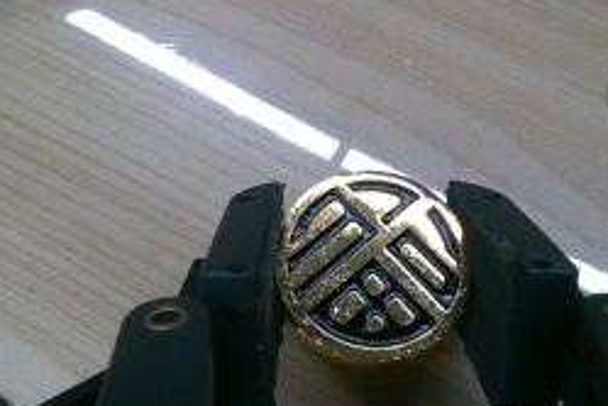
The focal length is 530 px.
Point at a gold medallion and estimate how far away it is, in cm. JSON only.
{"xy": [372, 262], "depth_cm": 8.2}
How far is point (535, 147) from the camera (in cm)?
12.8
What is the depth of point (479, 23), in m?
0.143
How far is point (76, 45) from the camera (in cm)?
14.4
